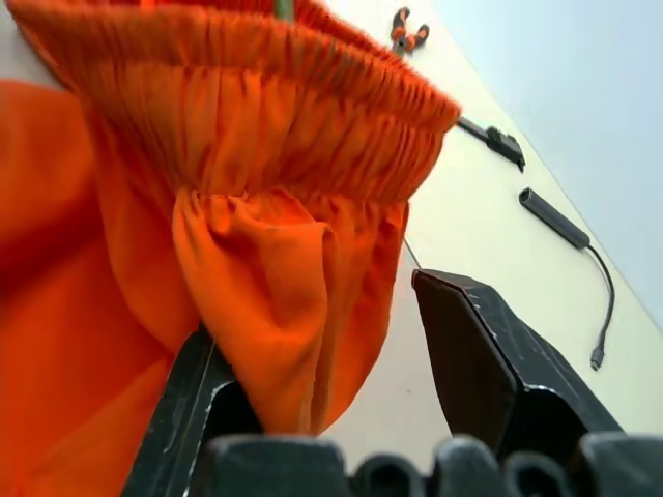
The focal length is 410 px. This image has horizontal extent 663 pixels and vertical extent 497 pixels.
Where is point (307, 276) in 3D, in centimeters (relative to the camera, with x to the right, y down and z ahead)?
(-0.3, 0.5, 6.7)

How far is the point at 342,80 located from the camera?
72 mm

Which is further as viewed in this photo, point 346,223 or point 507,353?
point 346,223

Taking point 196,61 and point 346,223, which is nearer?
point 196,61

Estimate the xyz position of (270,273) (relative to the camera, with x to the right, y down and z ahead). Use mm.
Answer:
(-9, 4, 67)

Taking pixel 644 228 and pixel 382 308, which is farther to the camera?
pixel 644 228

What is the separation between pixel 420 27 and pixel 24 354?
1.937 feet

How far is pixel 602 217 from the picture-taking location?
0.586 m

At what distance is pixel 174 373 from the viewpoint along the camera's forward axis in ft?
0.202

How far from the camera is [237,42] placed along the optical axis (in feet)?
0.202

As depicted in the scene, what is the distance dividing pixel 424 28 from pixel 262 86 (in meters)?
0.585

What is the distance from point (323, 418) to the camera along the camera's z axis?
93mm

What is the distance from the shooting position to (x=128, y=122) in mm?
71

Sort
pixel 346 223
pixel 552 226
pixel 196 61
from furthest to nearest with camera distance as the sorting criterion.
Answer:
pixel 552 226 > pixel 346 223 > pixel 196 61

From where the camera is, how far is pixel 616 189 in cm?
56.7

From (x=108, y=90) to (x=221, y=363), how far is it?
0.160ft

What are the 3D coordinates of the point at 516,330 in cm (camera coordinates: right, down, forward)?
(3.2, 1.4, 6.9)

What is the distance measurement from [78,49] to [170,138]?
20 millimetres

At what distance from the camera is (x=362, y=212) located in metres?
0.094

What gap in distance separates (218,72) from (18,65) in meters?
0.246

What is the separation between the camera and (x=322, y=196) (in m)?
0.086

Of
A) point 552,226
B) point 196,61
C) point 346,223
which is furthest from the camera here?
point 552,226

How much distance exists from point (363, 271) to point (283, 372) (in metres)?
0.041
